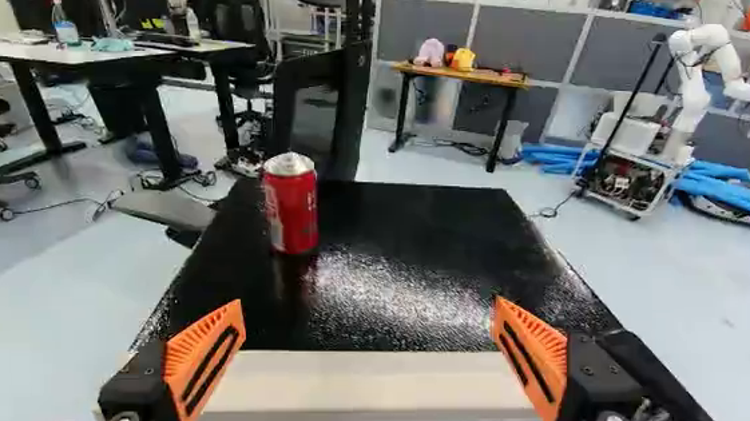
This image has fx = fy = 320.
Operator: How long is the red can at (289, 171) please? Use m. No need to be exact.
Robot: About 0.11m.
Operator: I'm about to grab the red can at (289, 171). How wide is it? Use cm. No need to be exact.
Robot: 5cm
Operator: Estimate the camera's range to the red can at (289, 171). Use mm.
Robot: Somewhere near 321mm.
